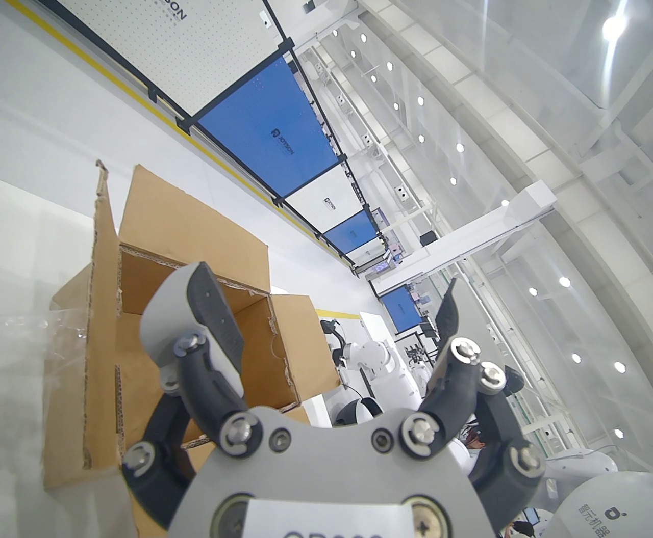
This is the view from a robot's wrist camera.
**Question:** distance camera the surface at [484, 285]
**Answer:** roughly 7.85 m

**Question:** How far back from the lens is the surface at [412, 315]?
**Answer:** roughly 7.10 m

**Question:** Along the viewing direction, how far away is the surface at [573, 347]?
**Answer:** roughly 6.72 m

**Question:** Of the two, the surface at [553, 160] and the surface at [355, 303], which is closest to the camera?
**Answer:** the surface at [355, 303]

